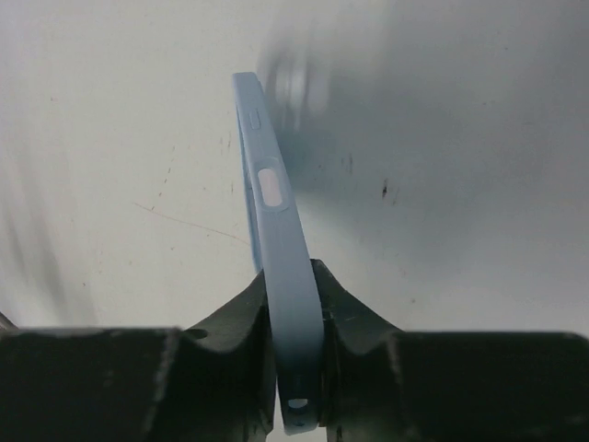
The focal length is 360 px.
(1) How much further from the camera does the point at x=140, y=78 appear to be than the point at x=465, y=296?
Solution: Roughly 85mm.
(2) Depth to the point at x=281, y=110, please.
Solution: Maybe 199mm.
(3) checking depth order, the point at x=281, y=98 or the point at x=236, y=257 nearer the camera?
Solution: The point at x=281, y=98 is closest.
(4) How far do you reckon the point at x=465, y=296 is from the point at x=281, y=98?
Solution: About 140mm, straight-line.
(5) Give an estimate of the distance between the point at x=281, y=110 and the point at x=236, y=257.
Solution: Close to 112mm.
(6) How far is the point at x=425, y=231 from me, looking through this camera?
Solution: I'd estimate 175mm.
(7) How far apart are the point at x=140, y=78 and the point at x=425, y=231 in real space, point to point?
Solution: Roughly 224mm in a straight line.
